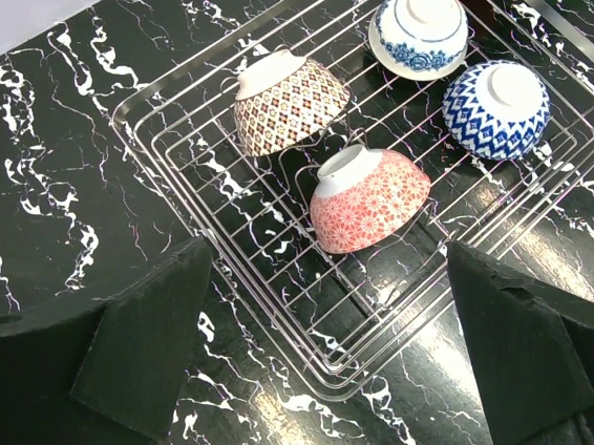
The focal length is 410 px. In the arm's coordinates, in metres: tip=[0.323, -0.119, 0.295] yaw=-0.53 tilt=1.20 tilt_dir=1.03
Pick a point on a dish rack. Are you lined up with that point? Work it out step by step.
Dish rack: pixel (339, 314)
Spot straight below the gripper: (322, 307)
Gap right in the image ≈ 0.017 m
Gap up in the image ≈ -0.007 m
Image right, in the arm's axes = (cos(yaw), sin(yaw)) = (cos(-0.53), sin(-0.53)) = (0.863, -0.506)
Image up, in the arm's axes = (-sin(yaw), cos(yaw)) = (0.506, 0.863)
Move = gap right × image right + gap up × image up = 0.017 × (0.863, -0.506) + (-0.007) × (0.506, 0.863) = (0.011, -0.015) m
Target = tip + move = (0.323, -0.119) + (0.011, -0.015) = (0.334, -0.134) m
Length of the move = √(0.011² + (-0.015)²) = 0.019 m
Lined up (within 0.02 m)? 0.019 < 0.02, so yes
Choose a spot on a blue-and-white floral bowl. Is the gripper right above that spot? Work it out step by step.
Blue-and-white floral bowl: pixel (419, 29)
Spot straight below the gripper: (322, 307)
Gap right in the image ≈ 0.095 m
Gap up in the image ≈ 0.279 m
Image right, in the arm's axes = (cos(yaw), sin(yaw)) = (cos(-0.53), sin(-0.53)) = (0.863, -0.506)
Image up, in the arm's axes = (-sin(yaw), cos(yaw)) = (0.506, 0.863)
Move = gap right × image right + gap up × image up = 0.095 × (0.863, -0.506) + 0.279 × (0.506, 0.863) = (0.223, 0.193) m
Target = tip + move = (0.323, -0.119) + (0.223, 0.193) = (0.546, 0.074) m
Length of the move = √(0.223² + 0.193²) = 0.295 m
Lined up (within 0.02 m)? 0.295 ≥ 0.02, so no
